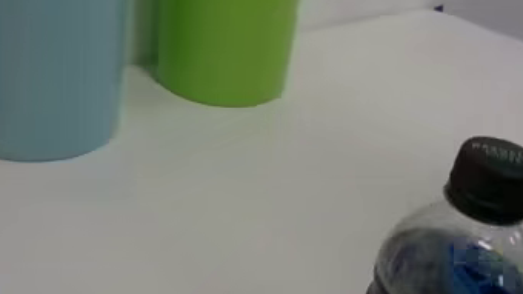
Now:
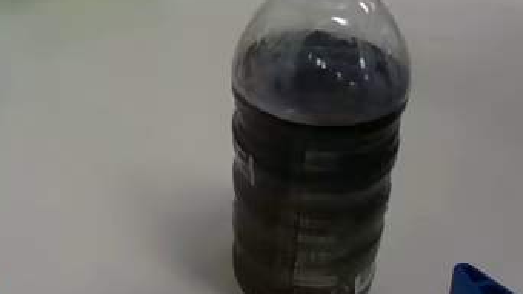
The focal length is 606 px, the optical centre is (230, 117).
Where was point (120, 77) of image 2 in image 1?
[238, 203]
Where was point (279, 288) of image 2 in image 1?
out of view
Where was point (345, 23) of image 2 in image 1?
[491, 249]
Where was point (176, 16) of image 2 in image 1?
[293, 151]
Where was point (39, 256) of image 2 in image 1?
out of view
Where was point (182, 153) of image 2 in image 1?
out of view
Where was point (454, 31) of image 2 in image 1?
out of view
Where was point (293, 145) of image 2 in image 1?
out of view
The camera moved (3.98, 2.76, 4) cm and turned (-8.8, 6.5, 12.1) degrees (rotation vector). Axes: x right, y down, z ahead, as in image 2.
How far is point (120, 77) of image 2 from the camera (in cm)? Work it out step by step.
Match in image 1: (238, 203)
Lens distortion: small
Corrected for the turn = (238, 203) rotated by (8.8, -6.5, -12.1) degrees = (178, 114)
Parallax in x = 178 - 120 = 58 px
Pixels from centre = 178 - 230 = -52 px
Depth = (focal length * move right - pixels from centre * move ahead) / parallax = (606 * 3.98 - (-52) * 4) / 58 = (2411.88 - (-208)) / 58 = 2619.88 / 58 = 45.2 cm
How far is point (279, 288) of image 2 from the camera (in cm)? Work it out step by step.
Match in image 1: out of view, so can't triangulate
Depth ≈ 26.4 cm
